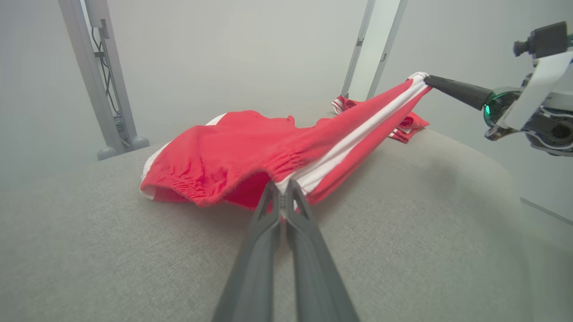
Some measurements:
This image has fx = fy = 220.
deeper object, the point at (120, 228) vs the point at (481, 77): The point at (481, 77)
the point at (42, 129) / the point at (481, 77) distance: 128.4 cm
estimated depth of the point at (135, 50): 45.6 cm
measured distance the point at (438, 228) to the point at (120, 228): 32.8 cm
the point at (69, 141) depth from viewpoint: 43.7 cm
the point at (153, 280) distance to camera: 15.7 cm
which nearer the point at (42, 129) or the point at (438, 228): The point at (438, 228)
